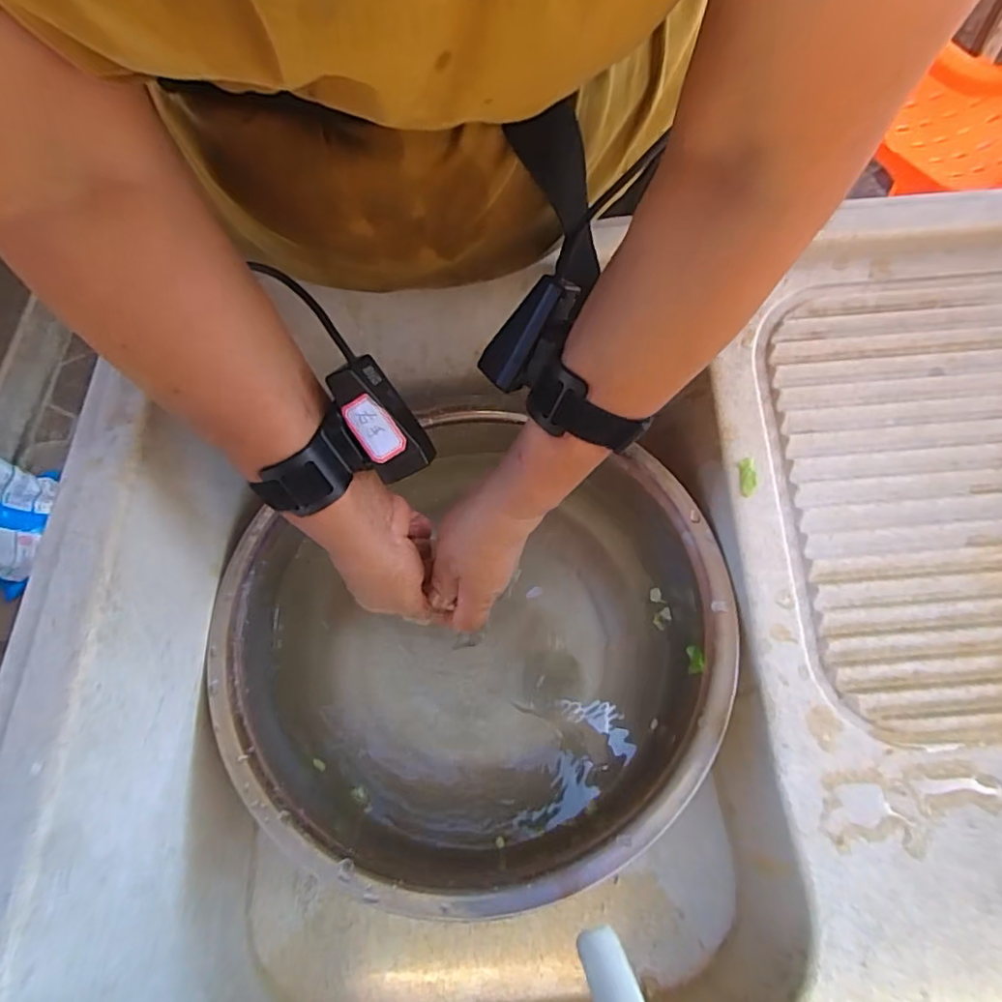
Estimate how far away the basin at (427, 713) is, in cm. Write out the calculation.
Edges: (207, 665), (740, 665)
Real size: about 38.2 cm
Size in pixels = 740 - 207 = 533 px
Focal length: about 580 px
Distance from the camera = focal length * real size / size in pixels = 580 * 38.2 / 533 = 41.6 cm
